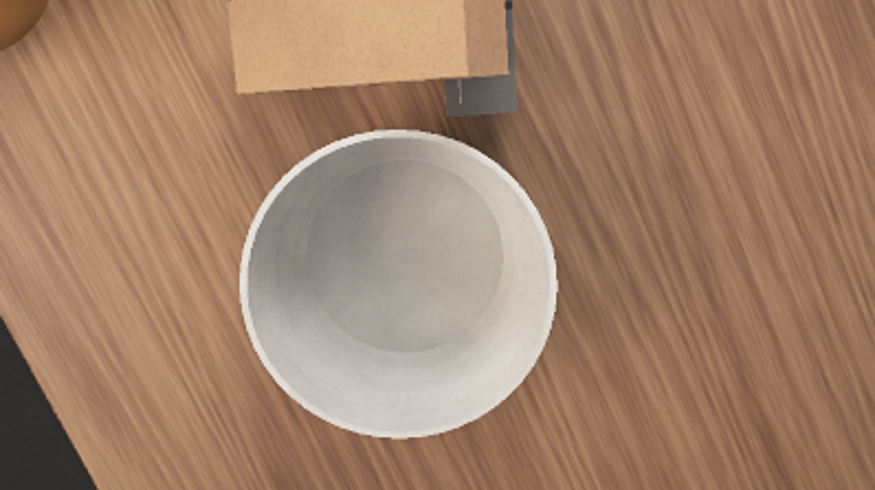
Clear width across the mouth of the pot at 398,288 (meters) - 0.129 m
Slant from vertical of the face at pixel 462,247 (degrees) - 90 deg
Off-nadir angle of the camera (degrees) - 12 deg
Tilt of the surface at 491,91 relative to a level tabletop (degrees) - 0 deg
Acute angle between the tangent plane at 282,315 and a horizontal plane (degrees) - 75 deg
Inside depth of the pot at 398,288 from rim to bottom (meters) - 0.059 m
